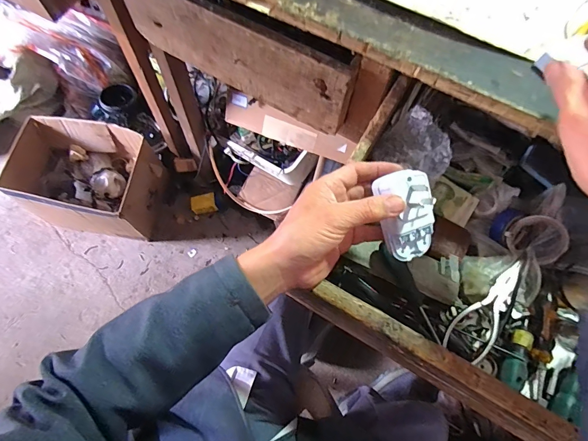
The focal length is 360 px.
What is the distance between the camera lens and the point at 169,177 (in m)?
1.165

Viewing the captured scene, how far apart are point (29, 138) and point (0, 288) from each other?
46.7 centimetres

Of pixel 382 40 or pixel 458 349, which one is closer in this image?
pixel 382 40

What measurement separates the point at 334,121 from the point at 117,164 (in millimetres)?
818

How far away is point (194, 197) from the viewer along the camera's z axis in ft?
3.703

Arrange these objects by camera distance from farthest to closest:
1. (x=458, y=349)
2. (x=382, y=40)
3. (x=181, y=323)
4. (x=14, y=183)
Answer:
(x=14, y=183), (x=458, y=349), (x=382, y=40), (x=181, y=323)

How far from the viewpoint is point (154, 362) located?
30.9cm

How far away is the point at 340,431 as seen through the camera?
0.509 metres

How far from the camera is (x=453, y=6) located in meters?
0.388

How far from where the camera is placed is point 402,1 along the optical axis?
0.385 m

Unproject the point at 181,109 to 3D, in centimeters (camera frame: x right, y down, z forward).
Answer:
(-27.8, -27.0, 85.4)

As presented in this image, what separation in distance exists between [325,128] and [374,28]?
0.622ft

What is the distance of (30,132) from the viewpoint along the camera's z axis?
92.6cm

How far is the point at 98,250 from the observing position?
3.517 feet

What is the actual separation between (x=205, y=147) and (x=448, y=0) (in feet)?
2.301

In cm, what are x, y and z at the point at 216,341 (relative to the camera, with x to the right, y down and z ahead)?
(-7.2, 11.1, 32.4)

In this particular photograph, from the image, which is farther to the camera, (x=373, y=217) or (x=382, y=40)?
(x=382, y=40)

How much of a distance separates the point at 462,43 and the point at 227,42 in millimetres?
309

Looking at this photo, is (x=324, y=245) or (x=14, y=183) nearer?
(x=324, y=245)

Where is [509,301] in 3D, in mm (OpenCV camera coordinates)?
(254, 96, 446)

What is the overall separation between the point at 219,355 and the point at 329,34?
0.348m

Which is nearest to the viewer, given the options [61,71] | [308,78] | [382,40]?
[382,40]

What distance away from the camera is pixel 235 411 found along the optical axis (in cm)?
45.9
